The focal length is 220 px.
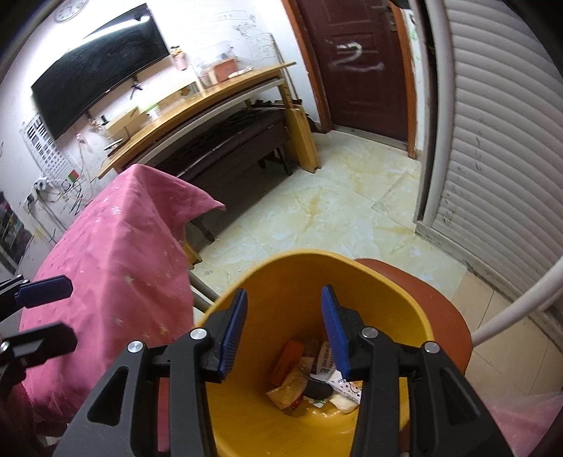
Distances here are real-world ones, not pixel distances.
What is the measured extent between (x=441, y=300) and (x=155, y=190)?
601 mm

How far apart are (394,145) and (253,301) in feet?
5.23

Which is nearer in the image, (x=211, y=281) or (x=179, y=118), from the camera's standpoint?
(x=179, y=118)

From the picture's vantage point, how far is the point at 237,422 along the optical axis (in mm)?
182

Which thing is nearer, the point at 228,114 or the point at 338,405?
the point at 338,405

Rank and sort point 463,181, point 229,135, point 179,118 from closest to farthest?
1. point 463,181
2. point 179,118
3. point 229,135

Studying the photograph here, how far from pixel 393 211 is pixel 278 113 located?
833 millimetres

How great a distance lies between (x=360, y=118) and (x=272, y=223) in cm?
112.2

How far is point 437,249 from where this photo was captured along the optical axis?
0.80 metres

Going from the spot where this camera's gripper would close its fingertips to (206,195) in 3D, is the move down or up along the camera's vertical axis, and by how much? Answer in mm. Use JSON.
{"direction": "up", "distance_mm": 138}

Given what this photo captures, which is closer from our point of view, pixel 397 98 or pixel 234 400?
pixel 234 400

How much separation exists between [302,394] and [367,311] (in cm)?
18.9

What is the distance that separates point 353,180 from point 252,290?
1.18 m

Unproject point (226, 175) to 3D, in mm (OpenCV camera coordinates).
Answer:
(-297, -341, 1083)

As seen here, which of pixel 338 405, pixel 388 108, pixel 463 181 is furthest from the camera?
pixel 388 108

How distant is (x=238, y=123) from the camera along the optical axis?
3.588 ft

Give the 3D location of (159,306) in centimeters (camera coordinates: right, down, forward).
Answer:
(-13.2, 7.2, 19.8)

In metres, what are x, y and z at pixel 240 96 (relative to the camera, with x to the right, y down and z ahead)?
(-0.202, -0.685, 0.860)

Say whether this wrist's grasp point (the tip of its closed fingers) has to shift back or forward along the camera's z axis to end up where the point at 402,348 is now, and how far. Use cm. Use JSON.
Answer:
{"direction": "back", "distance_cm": 6.0}

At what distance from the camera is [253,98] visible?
1403 millimetres

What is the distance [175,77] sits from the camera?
1038 mm

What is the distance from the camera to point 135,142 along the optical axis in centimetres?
69.3

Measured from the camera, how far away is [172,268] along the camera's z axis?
287mm

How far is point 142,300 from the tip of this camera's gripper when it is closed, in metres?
0.14

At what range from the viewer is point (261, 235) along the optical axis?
1179 millimetres

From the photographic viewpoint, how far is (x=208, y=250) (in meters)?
1.23

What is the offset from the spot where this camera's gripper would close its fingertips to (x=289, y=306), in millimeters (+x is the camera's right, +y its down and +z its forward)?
(9, 57, 165)
